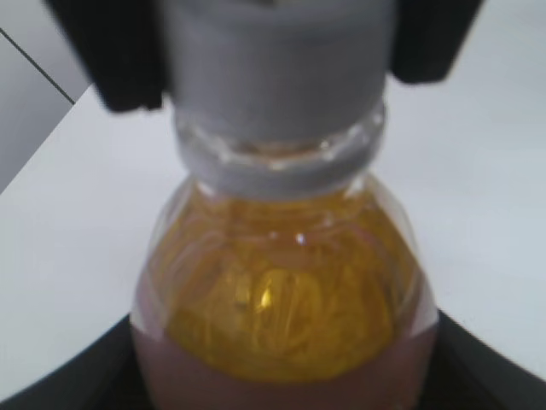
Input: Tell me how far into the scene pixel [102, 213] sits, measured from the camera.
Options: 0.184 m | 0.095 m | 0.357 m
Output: 0.357 m
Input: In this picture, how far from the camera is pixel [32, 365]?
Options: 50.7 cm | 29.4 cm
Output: 29.4 cm
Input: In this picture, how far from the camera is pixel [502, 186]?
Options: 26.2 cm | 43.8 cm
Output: 26.2 cm
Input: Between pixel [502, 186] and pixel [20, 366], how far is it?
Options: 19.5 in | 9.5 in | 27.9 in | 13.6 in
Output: 13.6 in
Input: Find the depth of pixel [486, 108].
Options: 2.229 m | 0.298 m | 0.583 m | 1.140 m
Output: 0.298 m
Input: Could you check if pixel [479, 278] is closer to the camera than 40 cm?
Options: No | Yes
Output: Yes
